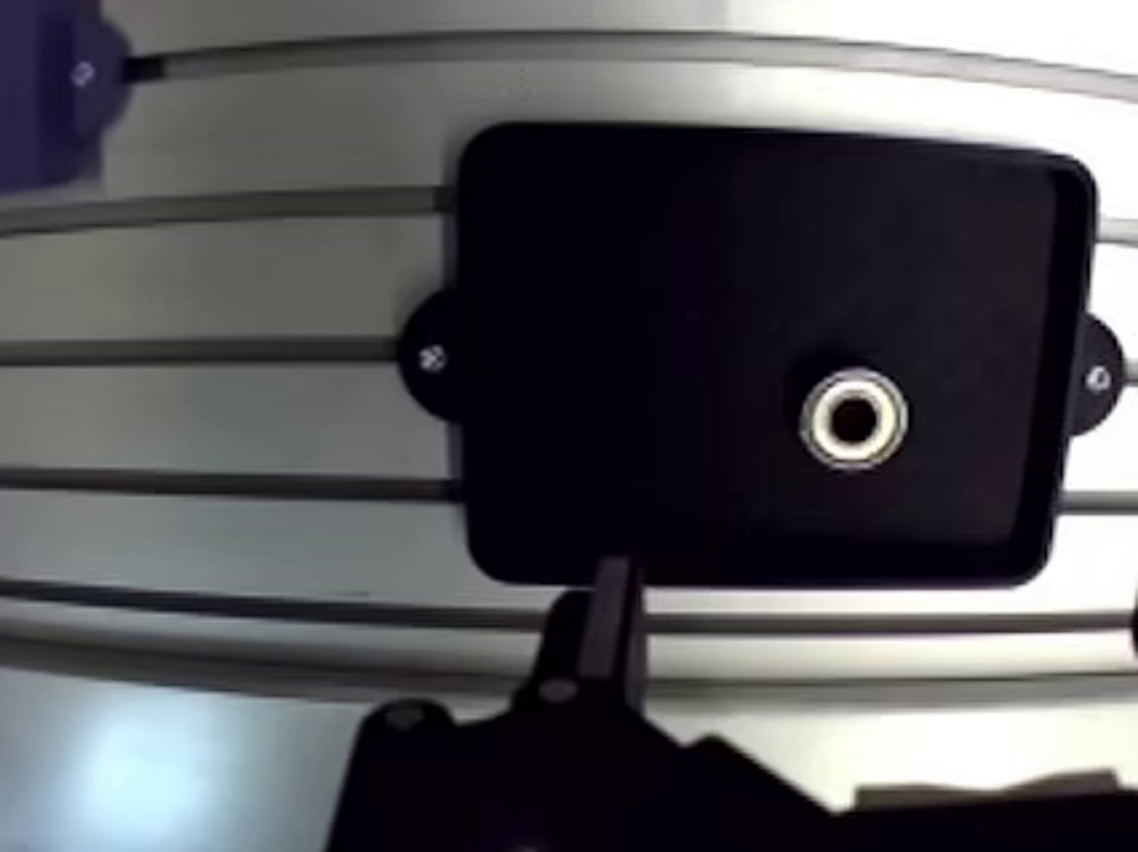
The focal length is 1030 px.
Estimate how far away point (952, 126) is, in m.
0.313
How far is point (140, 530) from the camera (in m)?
0.346
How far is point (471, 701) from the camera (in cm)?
36.8
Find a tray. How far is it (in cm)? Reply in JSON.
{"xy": [629, 268], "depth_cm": 31.8}
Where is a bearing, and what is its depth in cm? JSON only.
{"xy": [853, 420], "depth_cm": 33.5}
